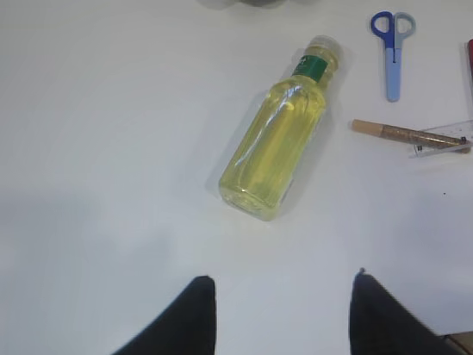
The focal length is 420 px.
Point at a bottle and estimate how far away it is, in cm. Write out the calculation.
Position in the image: (257, 177)
Endpoints: (259, 111), (310, 135)
Apparent span = √((310 − 259)² + (135 − 111)²) = 56 px
Actual span ≈ 5.6 cm
Depth = focal length × actual span ÷ apparent span = 420 × 5.6 ÷ 56 = 42.0 cm
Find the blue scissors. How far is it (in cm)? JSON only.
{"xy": [393, 38], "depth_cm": 50.6}
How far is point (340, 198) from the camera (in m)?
0.445
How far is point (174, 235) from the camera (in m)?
0.426
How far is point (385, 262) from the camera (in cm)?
42.4
